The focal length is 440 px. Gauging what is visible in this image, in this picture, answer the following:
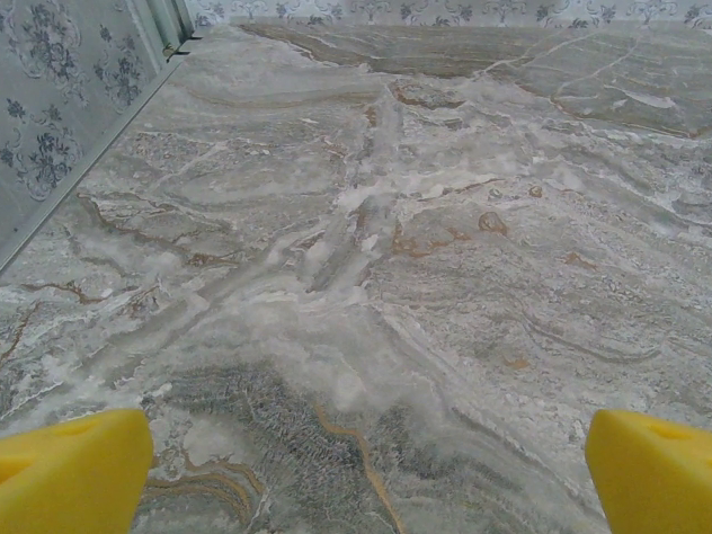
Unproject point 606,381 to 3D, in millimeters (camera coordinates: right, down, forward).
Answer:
(93, 42, 162)

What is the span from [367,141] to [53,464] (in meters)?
0.23

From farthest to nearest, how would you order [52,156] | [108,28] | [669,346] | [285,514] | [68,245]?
[108,28], [52,156], [68,245], [669,346], [285,514]

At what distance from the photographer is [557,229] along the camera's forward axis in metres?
0.21

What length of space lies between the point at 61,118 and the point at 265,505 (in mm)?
331

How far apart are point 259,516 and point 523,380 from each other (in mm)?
103

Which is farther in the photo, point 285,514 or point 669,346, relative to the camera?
point 669,346

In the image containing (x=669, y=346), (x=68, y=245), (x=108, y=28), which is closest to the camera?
(x=669, y=346)

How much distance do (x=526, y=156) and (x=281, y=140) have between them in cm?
14.2

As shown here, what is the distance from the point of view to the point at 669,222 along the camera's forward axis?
210mm

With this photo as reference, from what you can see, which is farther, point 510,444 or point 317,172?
point 317,172

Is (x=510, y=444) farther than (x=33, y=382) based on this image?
No

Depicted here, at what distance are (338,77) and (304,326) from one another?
0.20 m

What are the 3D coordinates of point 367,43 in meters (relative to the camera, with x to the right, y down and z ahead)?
(0.009, -0.173, 0.341)

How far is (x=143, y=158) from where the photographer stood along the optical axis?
0.26 metres

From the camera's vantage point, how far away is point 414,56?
0.32m

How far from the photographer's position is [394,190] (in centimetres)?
23.2

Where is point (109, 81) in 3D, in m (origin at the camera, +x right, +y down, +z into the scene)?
(-0.208, -0.157, 0.369)

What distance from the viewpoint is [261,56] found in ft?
1.10

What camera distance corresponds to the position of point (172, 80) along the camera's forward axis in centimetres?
31.9

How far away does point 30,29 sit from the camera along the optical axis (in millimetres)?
306

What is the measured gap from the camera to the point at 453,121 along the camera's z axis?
0.885ft

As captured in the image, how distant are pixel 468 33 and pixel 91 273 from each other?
31.3cm
